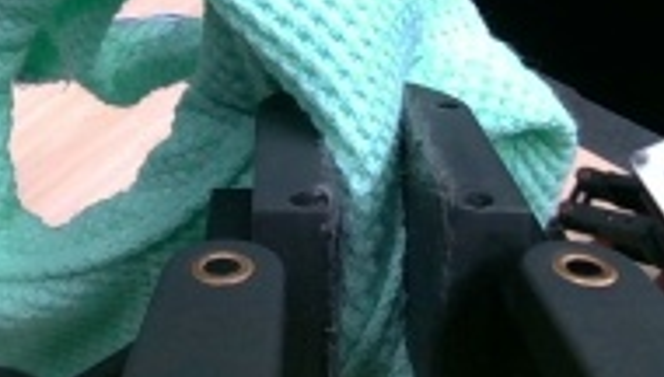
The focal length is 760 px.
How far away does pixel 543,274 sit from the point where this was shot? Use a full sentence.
Looking through the camera, pixel 543,274 is about 0.071m away.
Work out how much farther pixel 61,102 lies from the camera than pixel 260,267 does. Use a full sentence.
From the viewpoint, pixel 61,102 is farther than pixel 260,267 by approximately 0.369m.
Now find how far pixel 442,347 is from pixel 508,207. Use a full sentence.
The straight-line distance between pixel 508,207 and pixel 442,347 is 0.016m.
